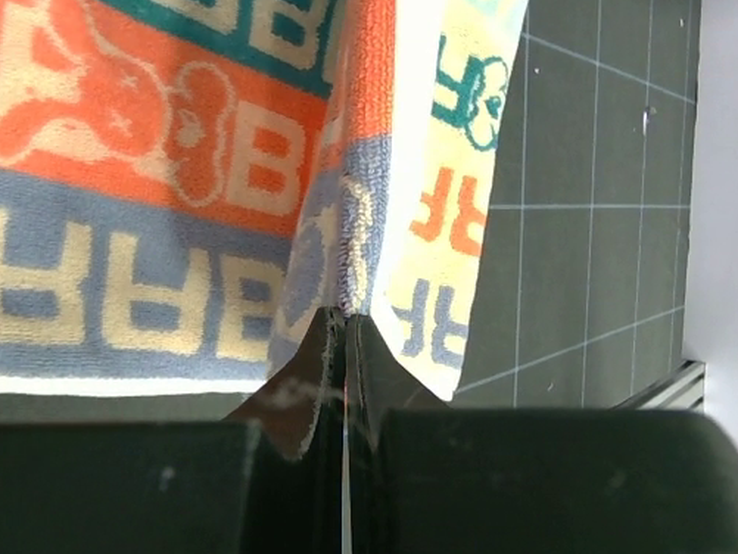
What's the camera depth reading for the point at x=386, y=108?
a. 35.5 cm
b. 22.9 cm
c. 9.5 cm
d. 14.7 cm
d
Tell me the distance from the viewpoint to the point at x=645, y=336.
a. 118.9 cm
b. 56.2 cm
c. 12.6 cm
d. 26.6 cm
b
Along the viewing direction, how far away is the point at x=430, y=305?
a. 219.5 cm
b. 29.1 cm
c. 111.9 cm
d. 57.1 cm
b
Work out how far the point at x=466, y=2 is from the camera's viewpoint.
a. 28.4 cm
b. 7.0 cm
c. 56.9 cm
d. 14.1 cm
a
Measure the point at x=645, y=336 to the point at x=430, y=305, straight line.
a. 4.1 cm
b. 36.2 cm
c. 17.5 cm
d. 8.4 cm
b
